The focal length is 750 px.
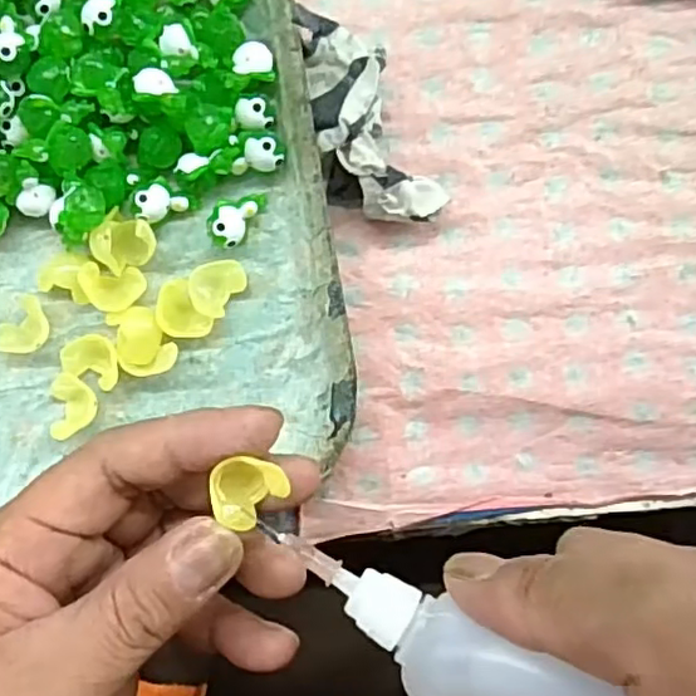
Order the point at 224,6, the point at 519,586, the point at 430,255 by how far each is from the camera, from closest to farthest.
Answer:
1. the point at 519,586
2. the point at 224,6
3. the point at 430,255

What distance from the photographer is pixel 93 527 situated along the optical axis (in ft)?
0.680

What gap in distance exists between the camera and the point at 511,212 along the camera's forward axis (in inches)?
11.83

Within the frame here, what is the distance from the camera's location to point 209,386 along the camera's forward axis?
281 mm

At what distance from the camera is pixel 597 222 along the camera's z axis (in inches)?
12.05

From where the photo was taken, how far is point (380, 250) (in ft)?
0.968

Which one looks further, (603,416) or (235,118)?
(603,416)

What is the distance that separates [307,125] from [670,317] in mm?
161

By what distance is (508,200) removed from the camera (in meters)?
0.301

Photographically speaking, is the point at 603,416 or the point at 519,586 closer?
the point at 519,586

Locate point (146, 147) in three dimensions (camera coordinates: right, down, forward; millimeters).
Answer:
(-74, -74, 266)

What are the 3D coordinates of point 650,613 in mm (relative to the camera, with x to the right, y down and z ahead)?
(55, 48, 147)

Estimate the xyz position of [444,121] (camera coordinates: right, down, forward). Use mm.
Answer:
(37, -90, 298)

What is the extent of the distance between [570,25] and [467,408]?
0.514 ft

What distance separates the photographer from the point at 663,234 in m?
0.309

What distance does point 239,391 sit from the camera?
283mm

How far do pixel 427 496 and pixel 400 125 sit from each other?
0.479ft

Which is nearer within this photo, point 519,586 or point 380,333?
point 519,586

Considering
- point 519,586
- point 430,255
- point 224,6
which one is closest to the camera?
point 519,586

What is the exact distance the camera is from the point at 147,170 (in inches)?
10.81

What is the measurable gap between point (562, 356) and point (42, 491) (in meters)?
0.199

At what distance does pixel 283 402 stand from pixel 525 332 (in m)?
0.099

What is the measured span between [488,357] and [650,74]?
0.130 meters
